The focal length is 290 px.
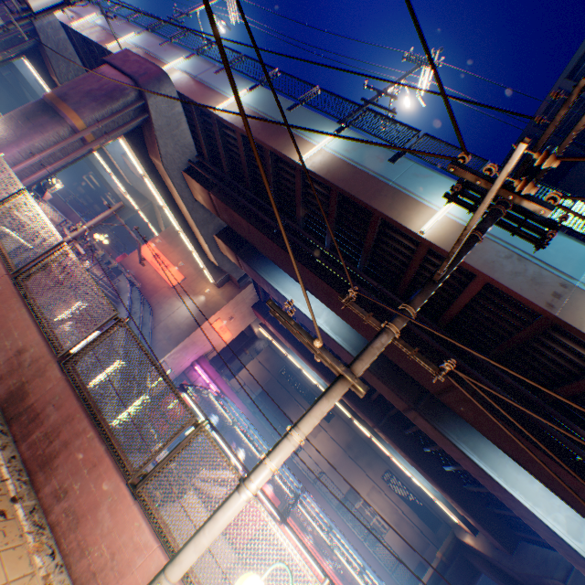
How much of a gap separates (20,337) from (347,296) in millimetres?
5898

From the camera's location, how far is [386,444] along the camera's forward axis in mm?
28172

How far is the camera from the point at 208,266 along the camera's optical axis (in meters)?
24.7

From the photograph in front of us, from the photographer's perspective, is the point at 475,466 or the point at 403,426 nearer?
the point at 475,466

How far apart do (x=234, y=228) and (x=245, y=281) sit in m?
11.7

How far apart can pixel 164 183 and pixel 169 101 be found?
15.9 feet

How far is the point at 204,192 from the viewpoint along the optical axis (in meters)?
15.9

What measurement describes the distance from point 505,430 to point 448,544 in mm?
35215

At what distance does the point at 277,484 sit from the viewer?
76.7 ft

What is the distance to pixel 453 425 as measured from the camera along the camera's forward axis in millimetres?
13883

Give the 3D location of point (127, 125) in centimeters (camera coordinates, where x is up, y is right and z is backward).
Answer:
(750, -742, -1315)

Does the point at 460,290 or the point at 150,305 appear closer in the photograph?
the point at 460,290

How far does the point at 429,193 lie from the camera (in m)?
9.17

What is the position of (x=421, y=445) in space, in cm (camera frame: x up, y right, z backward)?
(-1215, 1027, -2322)

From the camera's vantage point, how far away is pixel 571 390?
8.01 m

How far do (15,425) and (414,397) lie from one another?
1482 centimetres

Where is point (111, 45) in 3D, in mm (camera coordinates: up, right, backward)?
(13789, -10119, -16312)

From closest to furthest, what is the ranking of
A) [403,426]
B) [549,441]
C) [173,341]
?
1. [549,441]
2. [403,426]
3. [173,341]

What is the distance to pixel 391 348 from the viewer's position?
37.8 ft

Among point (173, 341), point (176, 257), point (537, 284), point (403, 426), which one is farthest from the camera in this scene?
point (176, 257)

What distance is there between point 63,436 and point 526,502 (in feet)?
55.2

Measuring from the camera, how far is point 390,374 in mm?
15250

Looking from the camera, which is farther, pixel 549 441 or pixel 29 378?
pixel 549 441
